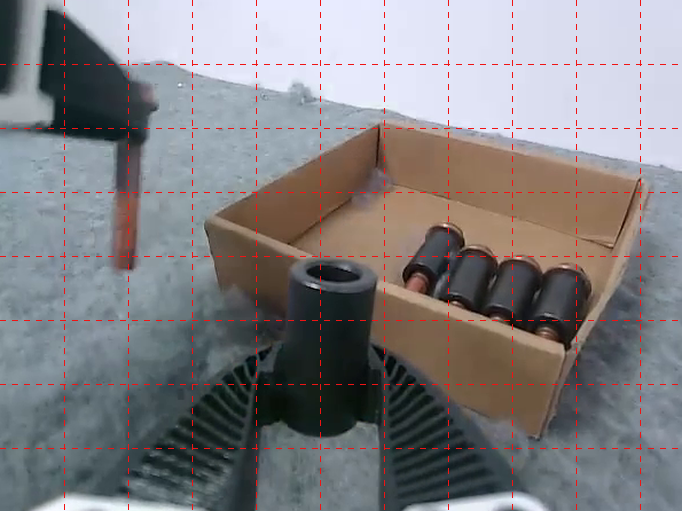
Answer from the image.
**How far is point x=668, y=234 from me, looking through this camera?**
28.6 cm

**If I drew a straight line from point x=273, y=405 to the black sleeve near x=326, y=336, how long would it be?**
2.1 cm

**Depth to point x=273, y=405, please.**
10.7 cm

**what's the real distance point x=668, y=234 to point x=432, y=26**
24.6 cm

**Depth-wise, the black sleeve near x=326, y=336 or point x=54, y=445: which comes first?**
the black sleeve near x=326, y=336

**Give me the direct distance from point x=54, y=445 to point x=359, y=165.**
20.9 cm

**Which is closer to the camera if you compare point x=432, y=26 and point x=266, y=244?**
point x=266, y=244

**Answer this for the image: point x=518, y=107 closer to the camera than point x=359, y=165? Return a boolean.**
false

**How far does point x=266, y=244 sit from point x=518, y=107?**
29.0 cm

